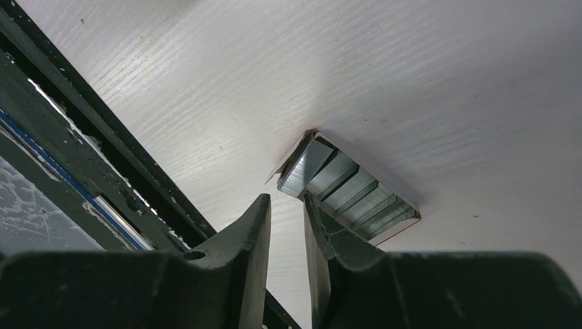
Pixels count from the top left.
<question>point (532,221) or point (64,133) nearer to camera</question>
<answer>point (532,221)</answer>
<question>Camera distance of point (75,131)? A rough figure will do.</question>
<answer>about 8 inches</answer>
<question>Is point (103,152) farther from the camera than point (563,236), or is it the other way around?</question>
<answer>point (103,152)</answer>
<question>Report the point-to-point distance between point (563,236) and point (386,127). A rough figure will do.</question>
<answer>about 4 inches</answer>
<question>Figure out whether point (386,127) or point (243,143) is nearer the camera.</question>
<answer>point (386,127)</answer>
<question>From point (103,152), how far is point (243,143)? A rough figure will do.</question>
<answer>about 5 inches</answer>
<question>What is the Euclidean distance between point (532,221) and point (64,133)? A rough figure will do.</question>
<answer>about 12 inches</answer>
